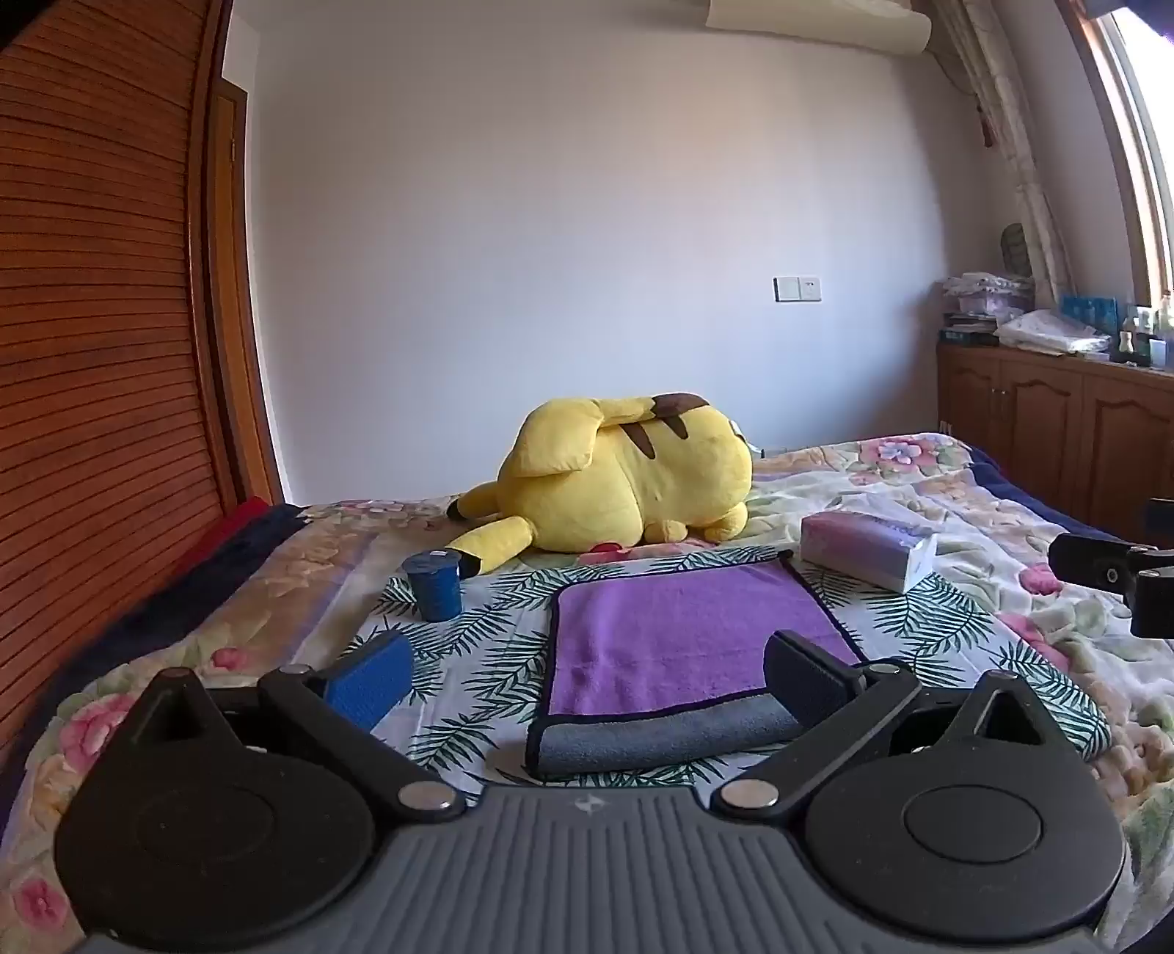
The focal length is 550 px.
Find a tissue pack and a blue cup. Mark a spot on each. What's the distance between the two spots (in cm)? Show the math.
Tissue pack: at (866, 547), depth ≈ 56.2 cm
Blue cup: at (435, 585), depth ≈ 57.6 cm
Difference across the image ≈ 48.3 cm
Depth difference = 57.6 - 56.2 = 1.4 cm
Total distance = √(difference across the image² + depth difference²) = √(48.3² + 1.4²) = 48.3 cm
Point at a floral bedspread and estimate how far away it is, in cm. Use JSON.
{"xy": [991, 514], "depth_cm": 73.6}
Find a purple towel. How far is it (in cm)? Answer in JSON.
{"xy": [683, 632], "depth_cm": 51.9}
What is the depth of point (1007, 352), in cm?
130.1
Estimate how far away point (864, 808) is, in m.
0.054
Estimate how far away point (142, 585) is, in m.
0.579
